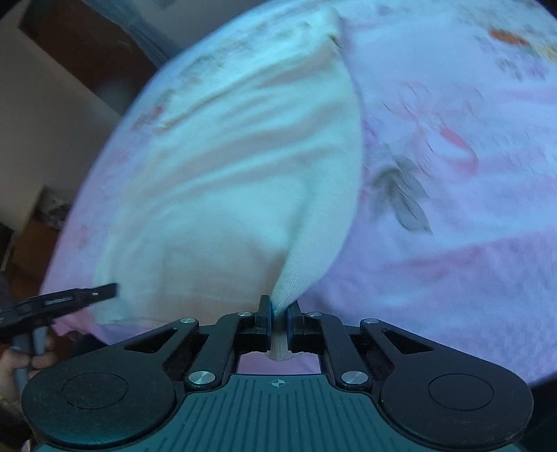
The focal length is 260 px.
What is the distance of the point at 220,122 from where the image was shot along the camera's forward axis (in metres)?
0.329

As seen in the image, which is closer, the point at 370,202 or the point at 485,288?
the point at 485,288

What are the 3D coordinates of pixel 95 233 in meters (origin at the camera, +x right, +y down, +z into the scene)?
(-0.381, -0.015, 0.455)

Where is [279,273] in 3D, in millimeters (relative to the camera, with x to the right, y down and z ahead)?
(2, 21, 161)

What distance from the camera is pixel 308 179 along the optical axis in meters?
0.185

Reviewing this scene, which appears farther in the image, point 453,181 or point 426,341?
point 453,181

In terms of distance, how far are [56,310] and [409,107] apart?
1.403ft

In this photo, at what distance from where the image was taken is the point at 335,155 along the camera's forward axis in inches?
7.12

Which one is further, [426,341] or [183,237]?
[183,237]

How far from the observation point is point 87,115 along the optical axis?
194.8 cm

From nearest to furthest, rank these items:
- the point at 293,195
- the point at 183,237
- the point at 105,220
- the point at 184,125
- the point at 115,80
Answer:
the point at 293,195 < the point at 183,237 < the point at 184,125 < the point at 105,220 < the point at 115,80

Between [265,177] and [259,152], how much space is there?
35mm

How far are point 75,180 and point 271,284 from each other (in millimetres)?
2623

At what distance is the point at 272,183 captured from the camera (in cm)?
20.2

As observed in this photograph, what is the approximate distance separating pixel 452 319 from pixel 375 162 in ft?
0.398

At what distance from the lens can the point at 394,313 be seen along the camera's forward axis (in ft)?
0.420

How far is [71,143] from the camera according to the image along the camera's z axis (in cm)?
181.6

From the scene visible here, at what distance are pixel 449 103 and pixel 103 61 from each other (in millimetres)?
2803

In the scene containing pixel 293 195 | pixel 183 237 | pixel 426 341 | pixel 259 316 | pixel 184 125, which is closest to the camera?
pixel 426 341

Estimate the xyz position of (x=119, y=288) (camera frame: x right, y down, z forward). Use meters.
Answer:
(-0.192, 0.058, 0.275)

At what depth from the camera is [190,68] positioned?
71.2cm

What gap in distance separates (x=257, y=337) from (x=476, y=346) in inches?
4.36

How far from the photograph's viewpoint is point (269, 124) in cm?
23.9
